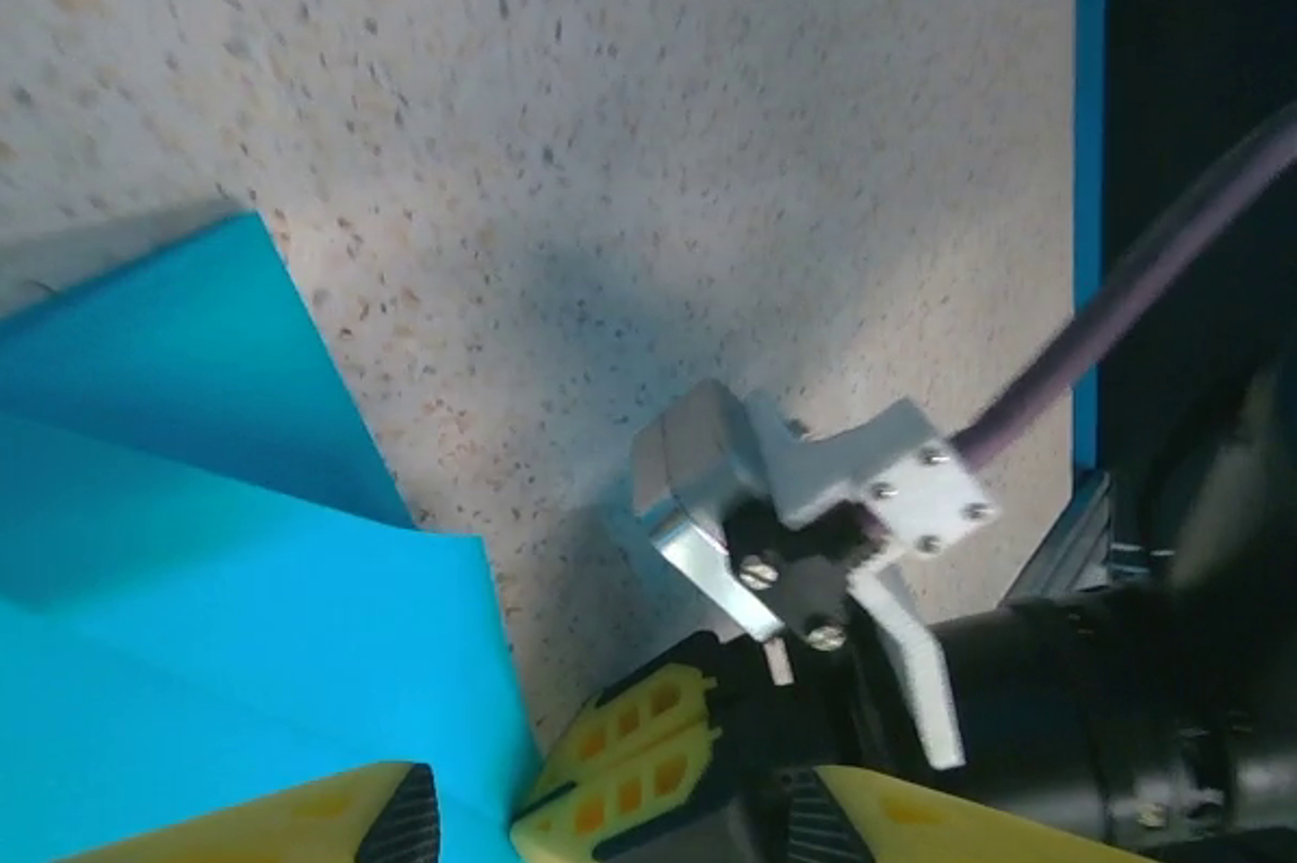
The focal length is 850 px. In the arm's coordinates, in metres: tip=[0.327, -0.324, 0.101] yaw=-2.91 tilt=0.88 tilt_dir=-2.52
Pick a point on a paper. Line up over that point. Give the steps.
Paper: at (165, 575)
Spot straight below the gripper: (274, 636)
Offset right in the image: about -0.015 m
Offset up in the image: about 0.013 m
Image right, in the arm's axes = (cos(yaw), sin(yaw)) = (cos(-2.91), sin(-2.91)) = (-0.973, -0.230)
Image up, in the arm's axes = (-sin(yaw), cos(yaw)) = (0.230, -0.973)
Move = offset right * image right + offset up * image up = -0.015 * (-0.973, -0.230) + 0.013 * (0.230, -0.973) = (0.018, -0.009) m
Goal = tip + move = (0.327, -0.324) + (0.018, -0.009) = (0.345, -0.333) m
Length of the move = sqrt(0.018^2 + (-0.009)^2) = 0.02012 m
Already lined up (within 0.02 m)? 0.02012 >= 0.02, so no
